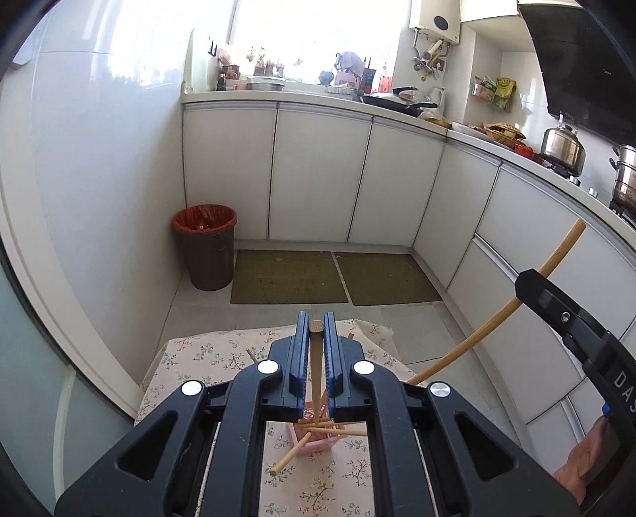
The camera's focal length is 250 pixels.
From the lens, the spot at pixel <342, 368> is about 0.08 m away.
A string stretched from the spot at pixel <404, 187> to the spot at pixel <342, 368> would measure 1.21 m.
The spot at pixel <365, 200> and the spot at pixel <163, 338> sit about 1.07 m from each other.
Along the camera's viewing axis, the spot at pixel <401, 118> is 0.91 m out.
